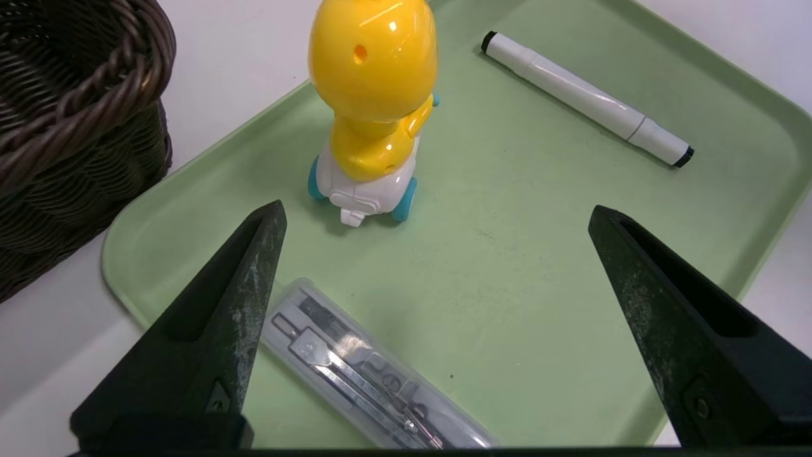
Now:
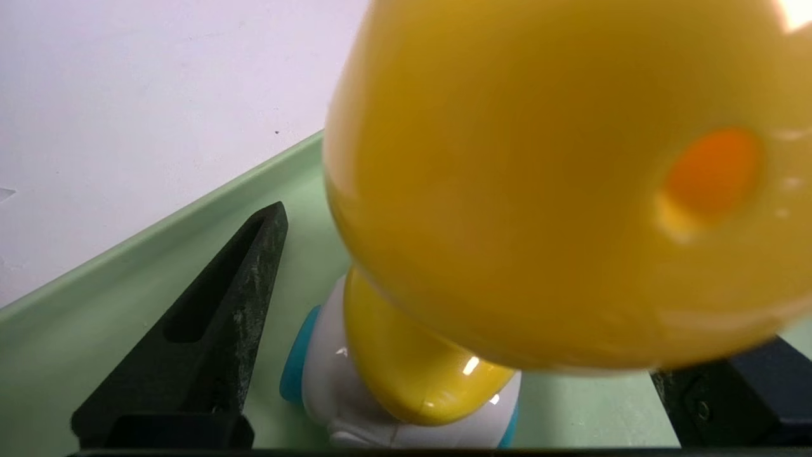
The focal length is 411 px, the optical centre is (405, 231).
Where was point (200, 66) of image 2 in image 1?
[248, 41]
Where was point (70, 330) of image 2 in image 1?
[210, 176]
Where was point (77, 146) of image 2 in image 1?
[192, 93]
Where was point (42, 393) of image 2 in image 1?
[204, 202]
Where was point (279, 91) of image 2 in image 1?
[295, 51]
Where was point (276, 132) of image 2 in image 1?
[296, 75]
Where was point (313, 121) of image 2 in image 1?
hidden
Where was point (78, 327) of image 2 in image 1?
[213, 175]
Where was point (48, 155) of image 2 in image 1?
[180, 98]
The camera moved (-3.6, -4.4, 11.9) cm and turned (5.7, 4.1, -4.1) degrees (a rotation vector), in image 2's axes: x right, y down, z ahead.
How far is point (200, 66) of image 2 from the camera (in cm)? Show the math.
Same point in image 1: (248, 41)
Lens distortion: small
With the camera's turn undone = (248, 41) rotated by (-5.7, -4.1, 4.1) degrees = (233, 73)
Parallax in x = 233 - 200 = 33 px
Pixels from centre = 233 - 405 = -172 px
Depth = (focal length * move right - pixels from centre * move ahead) / parallax = (411 * (-3.6) - (-172) * 11.9) / 33 = (-1479.6 - (-2046.8)) / 33 = 567.2 / 33 = 17.2 cm
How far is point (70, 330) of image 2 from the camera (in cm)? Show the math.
Same point in image 1: (210, 176)
Lens distortion: small
With the camera's turn undone = (210, 176) rotated by (-5.7, -4.1, 4.1) degrees = (178, 201)
Parallax in y = 201 - 330 = -129 px
Pixels from centre = 201 - 231 = -30 px
Depth = (focal length * move down - pixels from centre * move ahead) / parallax = (411 * (-4.4) - (-30) * 11.9) / (-129) = (-1808.4 - (-357)) / (-129) = -1451.4 / (-129) = 11.3 cm
